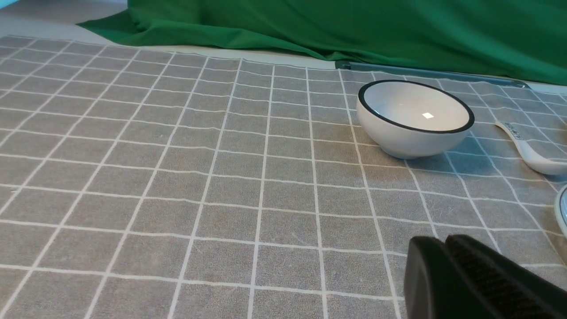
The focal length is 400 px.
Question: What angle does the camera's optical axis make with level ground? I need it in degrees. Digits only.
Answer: 35

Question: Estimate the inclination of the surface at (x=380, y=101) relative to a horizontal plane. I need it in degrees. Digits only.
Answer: 52

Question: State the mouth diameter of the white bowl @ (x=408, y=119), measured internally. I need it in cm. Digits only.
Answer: 10.2

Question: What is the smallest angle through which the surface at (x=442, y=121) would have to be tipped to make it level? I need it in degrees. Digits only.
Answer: 41

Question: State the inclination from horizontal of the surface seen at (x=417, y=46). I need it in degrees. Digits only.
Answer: 89

